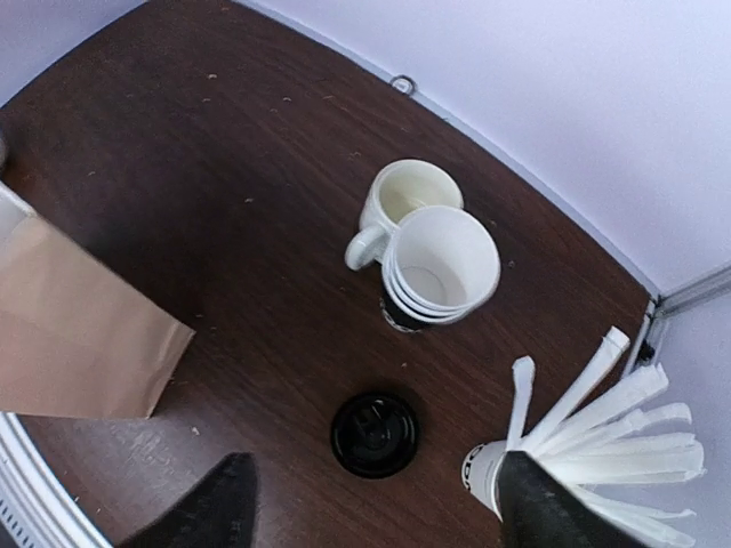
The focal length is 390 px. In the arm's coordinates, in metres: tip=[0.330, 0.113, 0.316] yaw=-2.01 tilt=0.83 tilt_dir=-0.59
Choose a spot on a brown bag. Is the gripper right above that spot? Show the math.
Brown bag: pixel (89, 348)
Spot straight below the gripper: (332, 442)
Gap right in the picture ~ -0.178 m
Gap up in the picture ~ 0.052 m
Picture right, in the arm's axes = (cos(yaw), sin(yaw)) = (cos(-2.01), sin(-2.01)) = (-0.425, -0.905)
Picture up, in the arm's axes = (-sin(yaw), cos(yaw)) = (0.905, -0.425)
Move = gap right * picture right + gap up * picture up = -0.178 * (-0.425, -0.905) + 0.052 * (0.905, -0.425) = (0.123, 0.139) m
Target = tip + move = (0.330, 0.113) + (0.123, 0.139) = (0.453, 0.252) m
Distance to move = sqrt(0.123**2 + 0.139**2) = 0.186 m
Lined up (within 0.02 m)? 0.186 >= 0.02, so no
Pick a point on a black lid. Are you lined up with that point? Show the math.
Black lid: pixel (374, 436)
Spot straight below the gripper: (332, 442)
Gap right in the picture ~ 0.043 m
Gap up in the picture ~ 0.005 m
Picture right, in the arm's axes = (cos(yaw), sin(yaw)) = (cos(-2.01), sin(-2.01)) = (-0.425, -0.905)
Picture up, in the arm's axes = (-sin(yaw), cos(yaw)) = (0.905, -0.425)
Move = gap right * picture right + gap up * picture up = 0.043 * (-0.425, -0.905) + 0.005 * (0.905, -0.425) = (-0.014, -0.041) m
Target = tip + move = (0.330, 0.113) + (-0.014, -0.041) = (0.316, 0.072) m
Distance to move = sqrt((-0.014)**2 + (-0.041)**2) = 0.043 m
Lined up (within 0.02 m)? 0.043 >= 0.02, so no
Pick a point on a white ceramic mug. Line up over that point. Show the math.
White ceramic mug: pixel (407, 185)
Spot straight below the gripper: (332, 442)
Gap right in the picture ~ 0.073 m
Gap up in the picture ~ 0.256 m
Picture right, in the arm's axes = (cos(yaw), sin(yaw)) = (cos(-2.01), sin(-2.01)) = (-0.425, -0.905)
Picture up, in the arm's axes = (-sin(yaw), cos(yaw)) = (0.905, -0.425)
Move = gap right * picture right + gap up * picture up = 0.073 * (-0.425, -0.905) + 0.256 * (0.905, -0.425) = (0.201, -0.175) m
Target = tip + move = (0.330, 0.113) + (0.201, -0.175) = (0.531, -0.062) m
Distance to move = sqrt(0.201**2 + (-0.175)**2) = 0.267 m
Already lined up (within 0.02 m)? 0.267 >= 0.02, so no
